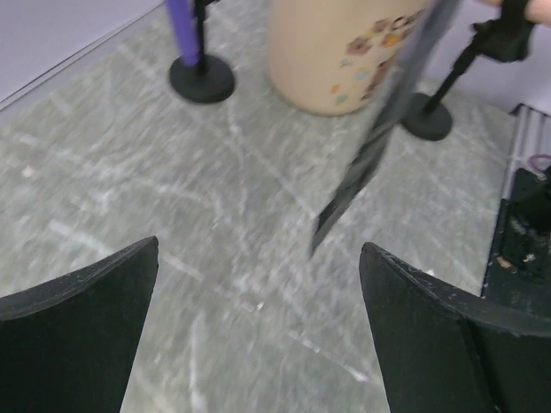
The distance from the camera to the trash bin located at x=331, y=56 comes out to 485 millimetres.
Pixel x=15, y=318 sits 67 millimetres from the camera.
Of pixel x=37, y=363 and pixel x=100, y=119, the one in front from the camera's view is pixel x=37, y=363.
